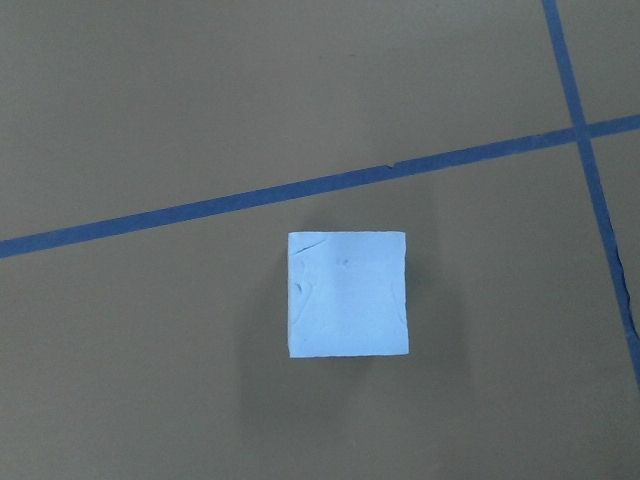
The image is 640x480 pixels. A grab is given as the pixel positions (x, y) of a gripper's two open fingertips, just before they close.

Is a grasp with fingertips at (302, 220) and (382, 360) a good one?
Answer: Yes

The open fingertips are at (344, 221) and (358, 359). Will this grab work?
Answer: Yes

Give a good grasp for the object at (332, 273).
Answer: [[268, 290], [410, 290]]

